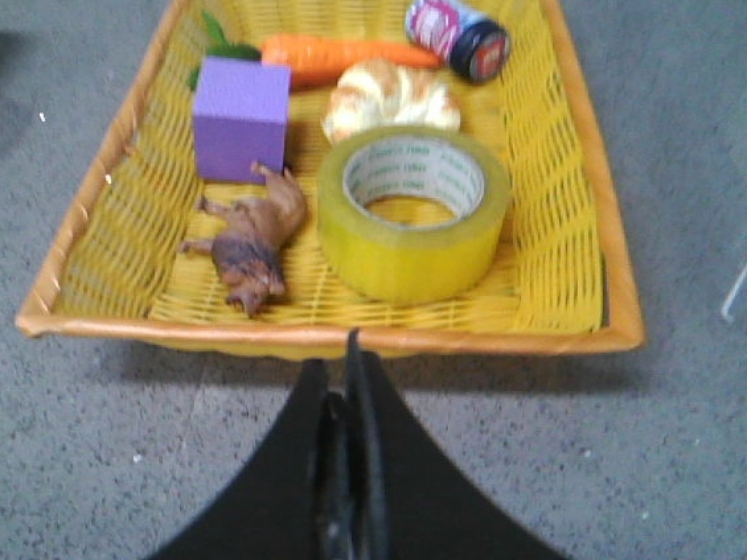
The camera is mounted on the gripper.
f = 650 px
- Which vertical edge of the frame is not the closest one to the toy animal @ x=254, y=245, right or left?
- Right
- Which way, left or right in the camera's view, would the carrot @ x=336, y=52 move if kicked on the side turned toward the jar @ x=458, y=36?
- Left
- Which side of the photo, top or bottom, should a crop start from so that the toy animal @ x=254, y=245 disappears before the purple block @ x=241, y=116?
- Bottom
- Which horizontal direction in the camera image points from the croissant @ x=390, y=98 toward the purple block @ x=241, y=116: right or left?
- Left
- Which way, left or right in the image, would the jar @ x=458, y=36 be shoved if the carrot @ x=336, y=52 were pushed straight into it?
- Right
